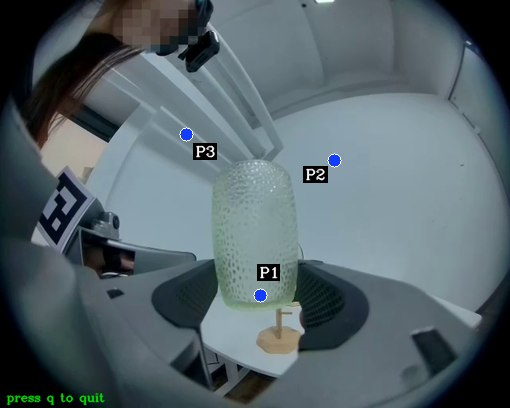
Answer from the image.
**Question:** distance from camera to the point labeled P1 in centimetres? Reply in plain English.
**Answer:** Close to 5.3 centimetres.

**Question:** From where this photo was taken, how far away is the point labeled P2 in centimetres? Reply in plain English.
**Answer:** Roughly 82.1 centimetres.

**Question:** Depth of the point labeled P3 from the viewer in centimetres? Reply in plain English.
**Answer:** Maybe 75.8 centimetres.

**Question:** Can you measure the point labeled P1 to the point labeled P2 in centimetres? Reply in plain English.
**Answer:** Close to 104.9 centimetres.

